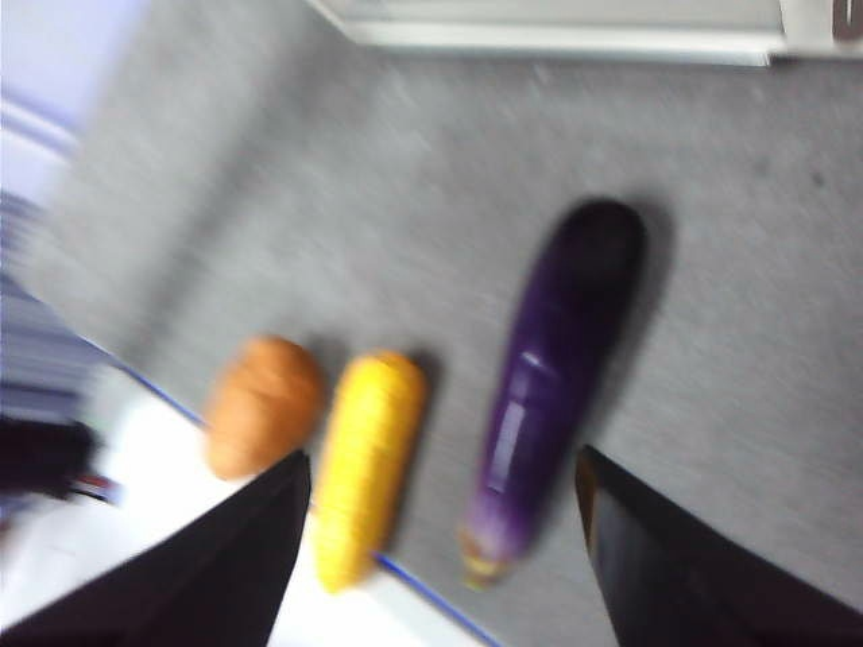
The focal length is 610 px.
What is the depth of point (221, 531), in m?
0.087
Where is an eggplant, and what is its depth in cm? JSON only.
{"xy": [580, 290], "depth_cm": 28.7}
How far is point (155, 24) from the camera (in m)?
0.683
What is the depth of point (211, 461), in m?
0.370
